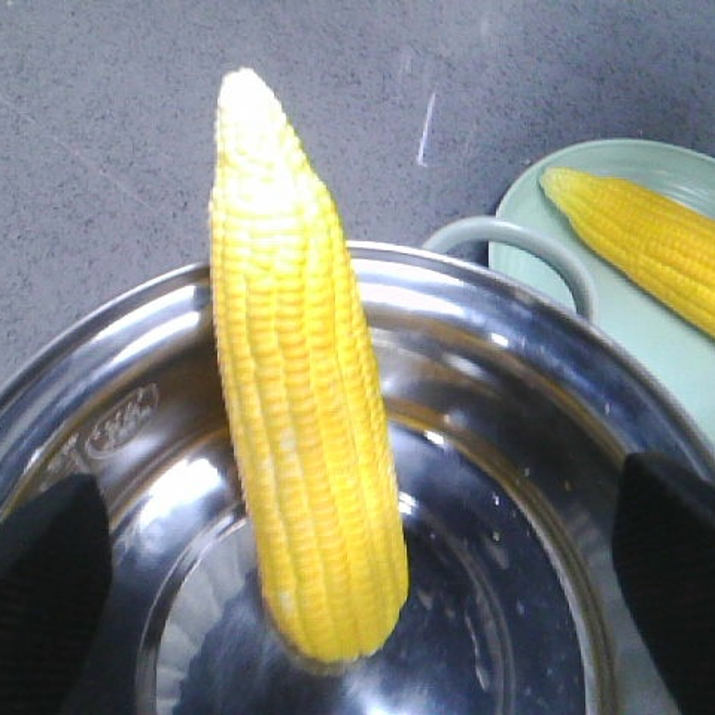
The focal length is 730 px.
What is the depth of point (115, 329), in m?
0.230
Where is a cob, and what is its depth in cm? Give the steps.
Pixel: (294, 343)
Endpoints: (241, 70), (352, 658)
Size in pixels = √((352 − 241)² + (658 − 70)²) = 598 px
Physical size ≈ 18.3 cm
Depth = focal length × physical size ÷ size in pixels = 730 × 18.3 ÷ 598 = 22.3 cm
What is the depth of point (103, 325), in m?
0.229
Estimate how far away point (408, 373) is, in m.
0.276
